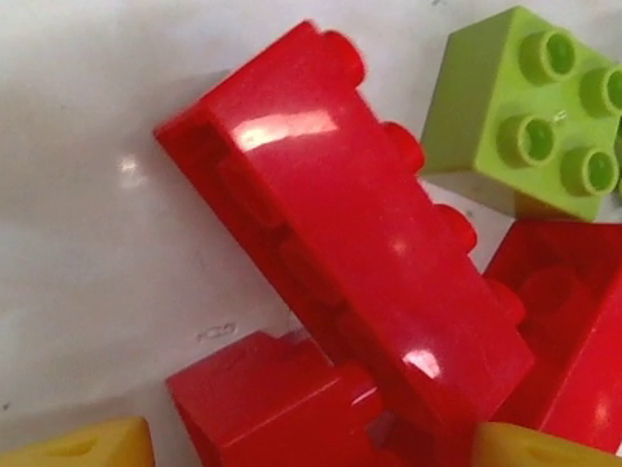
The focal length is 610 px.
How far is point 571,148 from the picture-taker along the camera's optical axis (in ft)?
0.378

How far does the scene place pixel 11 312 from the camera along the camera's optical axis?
93 mm

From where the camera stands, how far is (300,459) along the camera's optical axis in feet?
0.264

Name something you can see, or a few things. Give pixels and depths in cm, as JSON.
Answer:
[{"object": "red legos", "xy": [355, 270], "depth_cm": 8.3}]

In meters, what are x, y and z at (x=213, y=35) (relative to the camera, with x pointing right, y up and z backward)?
(-0.017, 0.034, -0.105)

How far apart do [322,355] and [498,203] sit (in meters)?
0.055

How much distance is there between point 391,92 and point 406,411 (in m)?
0.061

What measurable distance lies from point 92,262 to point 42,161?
0.057 ft

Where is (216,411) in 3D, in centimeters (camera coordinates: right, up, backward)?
(-1.3, -2.5, -8.5)

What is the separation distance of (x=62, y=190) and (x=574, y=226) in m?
0.093

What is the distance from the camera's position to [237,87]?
0.249 ft

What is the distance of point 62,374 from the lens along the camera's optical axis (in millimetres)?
96

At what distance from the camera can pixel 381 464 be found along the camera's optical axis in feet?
0.284

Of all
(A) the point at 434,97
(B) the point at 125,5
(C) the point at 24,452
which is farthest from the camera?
(A) the point at 434,97

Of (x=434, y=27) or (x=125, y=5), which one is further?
(x=434, y=27)

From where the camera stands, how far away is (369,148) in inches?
3.27

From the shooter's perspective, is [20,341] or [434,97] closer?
[20,341]

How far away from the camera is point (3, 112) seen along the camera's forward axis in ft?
0.301
